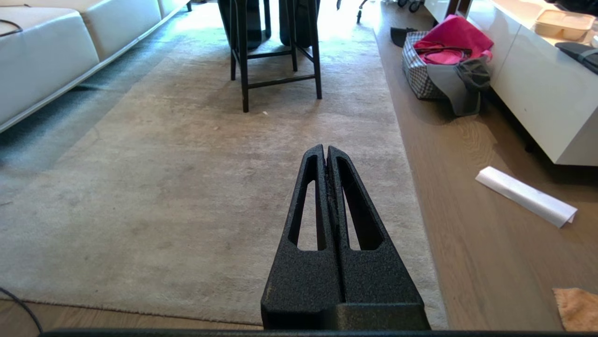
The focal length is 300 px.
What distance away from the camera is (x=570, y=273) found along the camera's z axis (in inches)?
33.83

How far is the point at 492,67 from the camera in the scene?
1478 millimetres

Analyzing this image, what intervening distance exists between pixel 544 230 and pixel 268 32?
203.2cm

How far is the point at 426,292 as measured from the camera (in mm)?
818

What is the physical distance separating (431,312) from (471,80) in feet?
3.497

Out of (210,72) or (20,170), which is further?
(210,72)

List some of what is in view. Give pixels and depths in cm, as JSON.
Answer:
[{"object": "cloth", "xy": [576, 309], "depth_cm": 77.3}, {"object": "rug", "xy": [186, 186], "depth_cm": 111.1}]

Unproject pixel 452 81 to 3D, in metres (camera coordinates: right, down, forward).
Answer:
(0.701, -0.422, 1.369)

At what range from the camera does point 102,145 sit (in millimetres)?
1284

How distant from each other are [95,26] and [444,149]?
178.7 centimetres

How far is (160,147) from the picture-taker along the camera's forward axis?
128.0cm

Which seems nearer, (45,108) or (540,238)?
(540,238)

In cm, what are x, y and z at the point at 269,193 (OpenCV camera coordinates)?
(-10.5, 6.9, 109.3)

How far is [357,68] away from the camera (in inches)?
73.98

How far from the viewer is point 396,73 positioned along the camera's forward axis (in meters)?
1.829

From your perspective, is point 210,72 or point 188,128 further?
point 210,72

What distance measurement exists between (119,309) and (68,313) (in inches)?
5.15

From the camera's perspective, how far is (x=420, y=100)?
5.232ft
